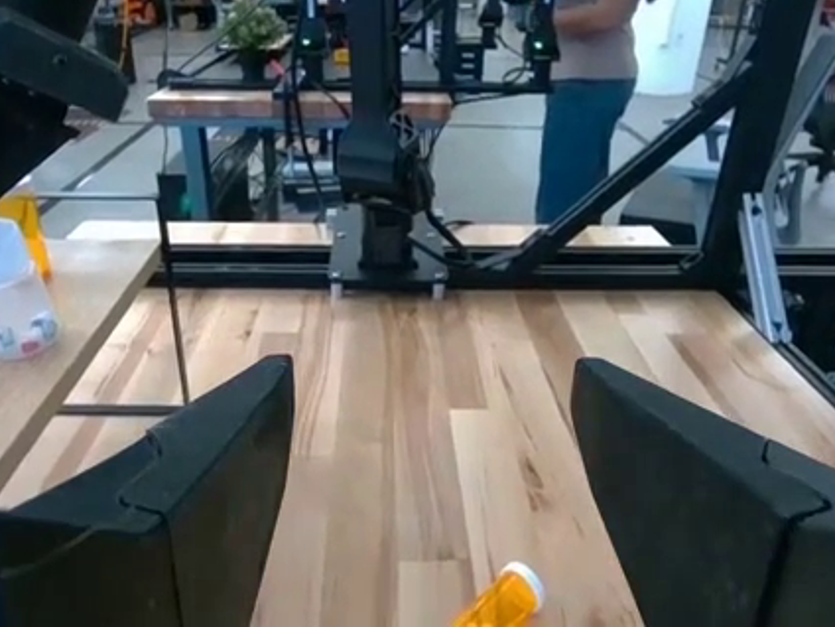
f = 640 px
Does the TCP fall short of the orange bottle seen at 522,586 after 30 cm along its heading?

no

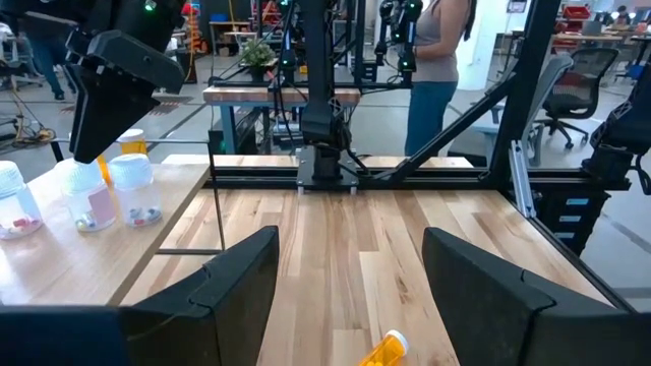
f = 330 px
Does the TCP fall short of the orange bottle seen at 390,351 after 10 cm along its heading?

yes

